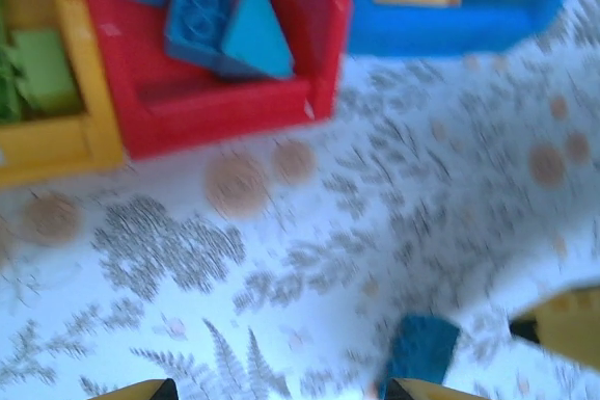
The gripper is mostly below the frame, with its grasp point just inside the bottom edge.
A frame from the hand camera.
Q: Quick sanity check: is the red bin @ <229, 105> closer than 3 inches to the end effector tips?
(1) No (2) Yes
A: 1
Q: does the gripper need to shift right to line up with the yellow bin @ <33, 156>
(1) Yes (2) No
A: 2
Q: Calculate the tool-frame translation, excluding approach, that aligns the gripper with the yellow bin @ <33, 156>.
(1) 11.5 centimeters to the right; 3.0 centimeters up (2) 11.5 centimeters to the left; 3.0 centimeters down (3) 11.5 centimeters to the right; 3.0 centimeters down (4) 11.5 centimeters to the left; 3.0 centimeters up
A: 4
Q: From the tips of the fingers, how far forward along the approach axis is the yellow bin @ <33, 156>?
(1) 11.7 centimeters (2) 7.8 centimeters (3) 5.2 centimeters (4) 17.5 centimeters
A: 1
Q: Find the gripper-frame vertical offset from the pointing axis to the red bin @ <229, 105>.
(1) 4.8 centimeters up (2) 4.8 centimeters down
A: 1
